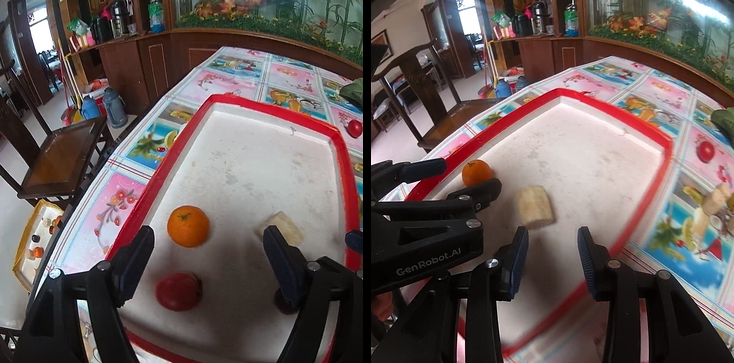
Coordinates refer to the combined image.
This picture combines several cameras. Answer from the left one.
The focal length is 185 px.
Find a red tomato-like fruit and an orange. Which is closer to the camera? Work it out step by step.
Red tomato-like fruit: pixel (178, 292), depth ≈ 10.5 cm
Orange: pixel (188, 226), depth ≈ 13.5 cm
Comparison: 10.5 < 13.5
Closer: red tomato-like fruit
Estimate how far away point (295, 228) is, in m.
0.135
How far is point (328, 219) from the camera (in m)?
0.162
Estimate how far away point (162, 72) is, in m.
1.203
